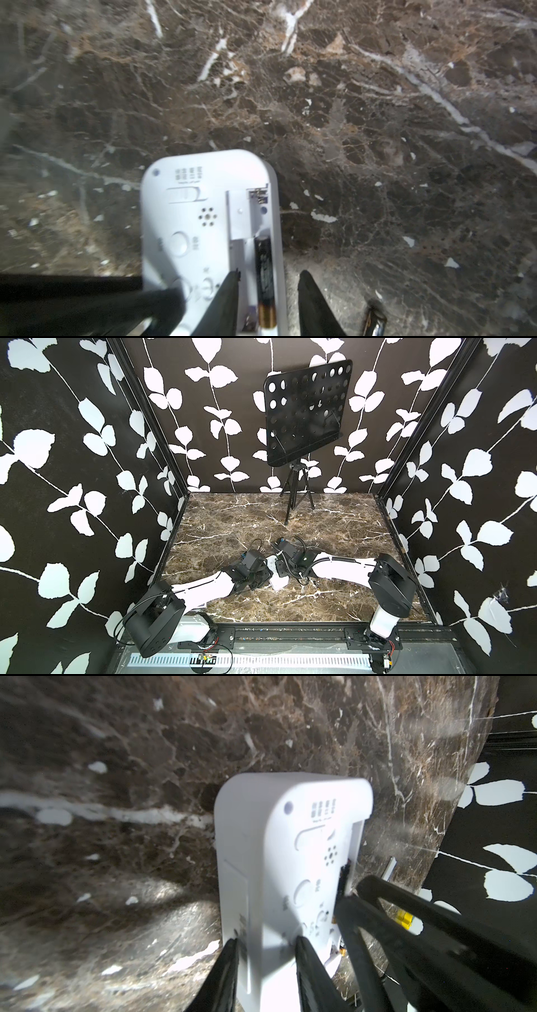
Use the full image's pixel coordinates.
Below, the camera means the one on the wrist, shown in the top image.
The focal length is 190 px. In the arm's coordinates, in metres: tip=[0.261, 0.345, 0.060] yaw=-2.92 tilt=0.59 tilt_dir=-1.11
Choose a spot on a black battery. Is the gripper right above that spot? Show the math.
Black battery: pixel (264, 262)
Where the gripper would land: (267, 277)
Error right in the image ≈ -0.002 m
Error up in the image ≈ 0.008 m
Image right, in the arm's axes = (cos(yaw), sin(yaw)) = (cos(-2.92), sin(-2.92)) = (-0.976, -0.220)
Image up, in the arm's axes = (-sin(yaw), cos(yaw)) = (0.220, -0.976)
Move = error right · image right + error up · image up = -0.002 · (-0.976, -0.220) + 0.008 · (0.220, -0.976) = (0.004, -0.007) m
New position = tip + move = (0.261, 0.345) + (0.004, -0.007) = (0.265, 0.338) m
Length of the move = √(0.004² + (-0.007)²) = 0.008 m
Lined up (within 0.02 m)? 0.008 < 0.02, so yes
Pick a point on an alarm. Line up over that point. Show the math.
Alarm: pixel (188, 220)
Where the gripper would land: (267, 277)
Error right in the image ≈ -0.043 m
Error up in the image ≈ 0.026 m
Image right, in the arm's axes = (cos(yaw), sin(yaw)) = (cos(-2.92), sin(-2.92)) = (-0.976, -0.220)
Image up, in the arm's axes = (-sin(yaw), cos(yaw)) = (0.220, -0.976)
Move = error right · image right + error up · image up = -0.043 · (-0.976, -0.220) + 0.026 · (0.220, -0.976) = (0.048, -0.016) m
New position = tip + move = (0.261, 0.345) + (0.048, -0.016) = (0.309, 0.329) m
Length of the move = √(0.048² + (-0.016)²) = 0.051 m
Lined up before moving (within 0.02 m)? 0.051 ≥ 0.02, so no
